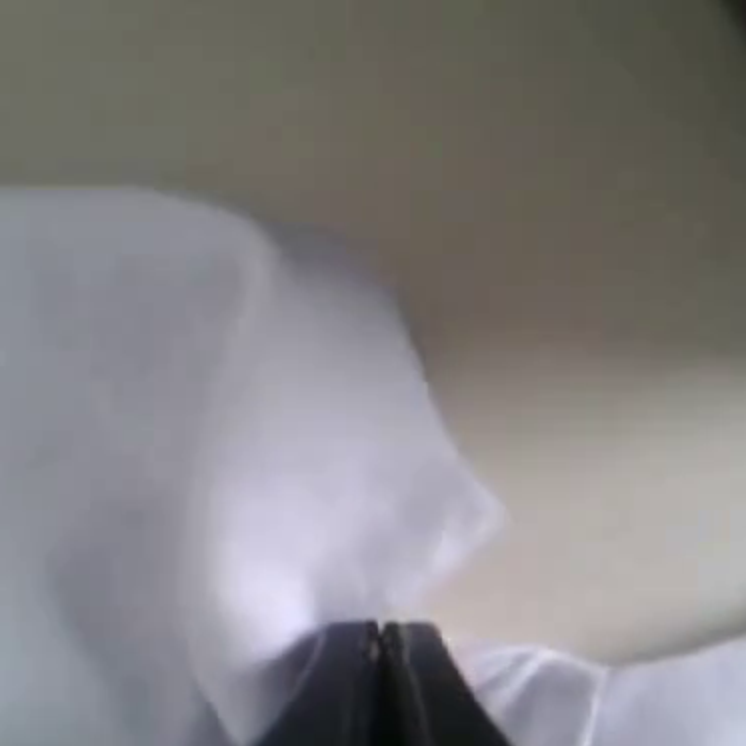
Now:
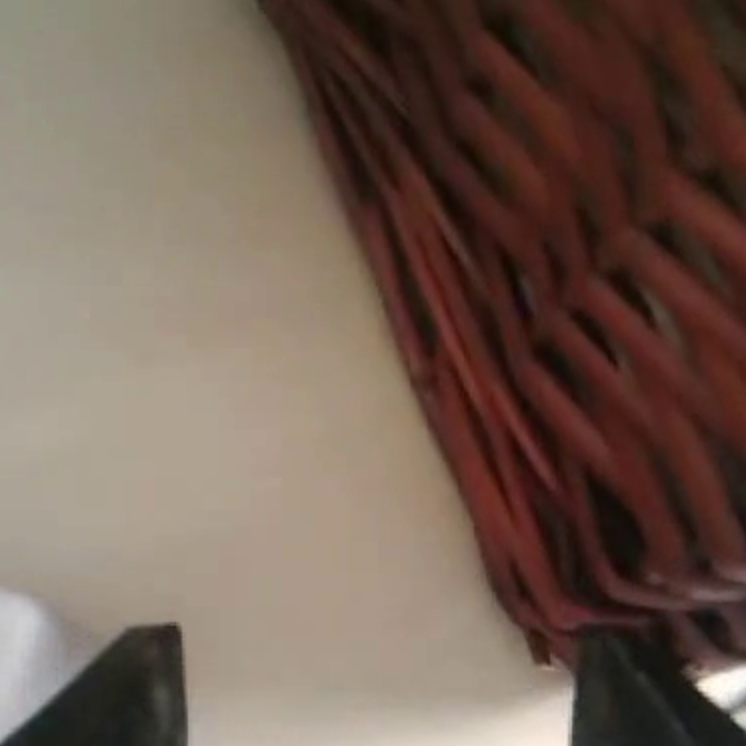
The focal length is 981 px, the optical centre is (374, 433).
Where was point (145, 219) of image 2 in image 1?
out of view
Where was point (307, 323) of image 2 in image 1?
out of view
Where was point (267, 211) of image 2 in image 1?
out of view
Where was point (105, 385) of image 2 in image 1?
out of view
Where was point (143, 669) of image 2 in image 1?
on the gripper
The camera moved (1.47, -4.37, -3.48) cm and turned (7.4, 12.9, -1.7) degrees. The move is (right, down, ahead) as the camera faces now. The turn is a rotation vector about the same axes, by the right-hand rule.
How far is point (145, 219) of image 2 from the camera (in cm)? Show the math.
Match in image 1: out of view, so can't triangulate
Depth ≈ 21.3 cm
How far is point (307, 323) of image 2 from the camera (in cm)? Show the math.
Match in image 1: out of view, so can't triangulate
Depth ≈ 21.4 cm
